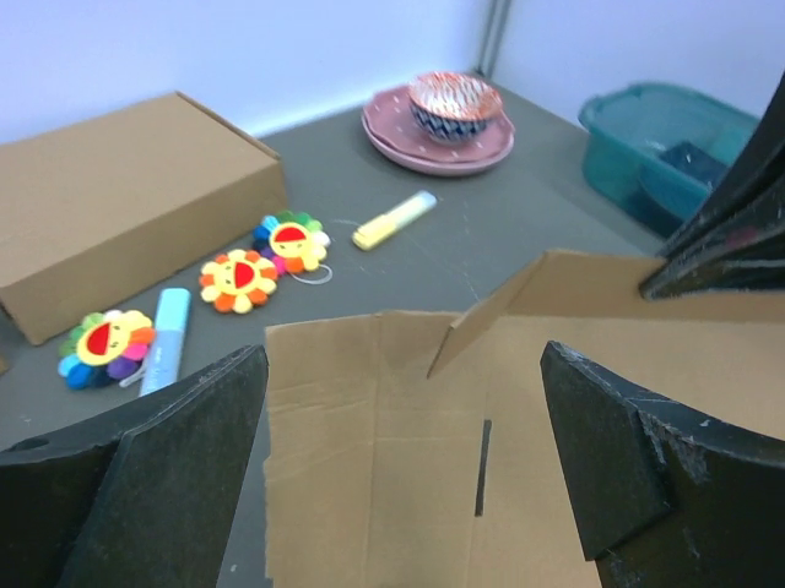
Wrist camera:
How far from the tips of my gripper is the small colourful toy at pixel x=104, y=349 (centimetres)? Use a full sentence.
The distance from the fingertips to the small colourful toy at pixel x=104, y=349 is 30.6 cm.
Along the approach direction, how far is the matt brown cardboard paper box at pixel x=372, y=468 past the fingertips (centimetres)? Use a full sentence.
The approach depth from the fingertips to the matt brown cardboard paper box at pixel x=372, y=468 is about 1.1 cm.
